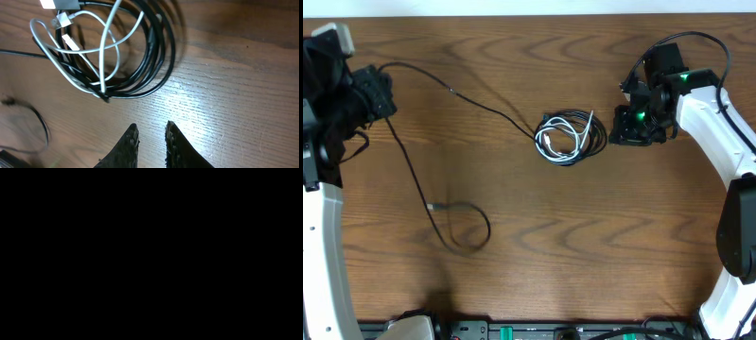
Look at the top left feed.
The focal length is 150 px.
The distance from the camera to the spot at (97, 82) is 194 millimeters.
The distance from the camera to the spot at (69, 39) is 195 millimeters.
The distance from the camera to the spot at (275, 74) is 125 millimeters.
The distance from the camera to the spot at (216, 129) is 163 millimeters.
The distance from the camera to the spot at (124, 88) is 185 millimeters.
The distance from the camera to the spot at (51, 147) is 344 millimeters.
